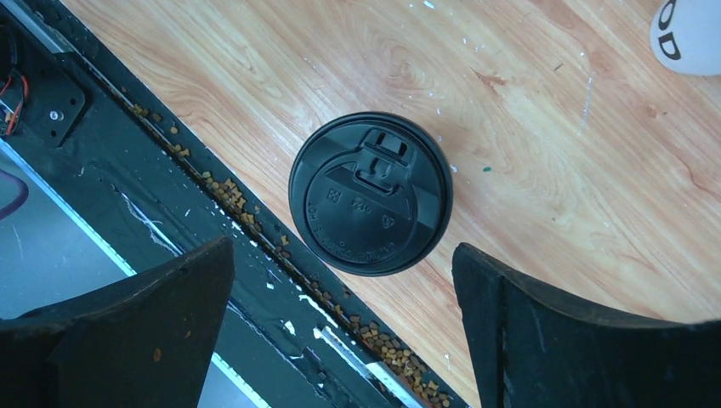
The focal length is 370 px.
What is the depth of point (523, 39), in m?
0.265
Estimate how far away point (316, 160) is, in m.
0.190
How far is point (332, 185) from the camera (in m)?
0.191
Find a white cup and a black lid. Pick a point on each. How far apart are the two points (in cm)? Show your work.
White cup: pixel (687, 19), depth ≈ 21.3 cm
Black lid: pixel (371, 183), depth ≈ 18.6 cm
Difference in the image plane ≈ 21.1 cm
Depth difference = 21.3 − 18.6 = 2.7 cm
Total distance = √(difference in the image plane² + depth difference²) = √(21.1² + 2.7²) = 21.3 cm
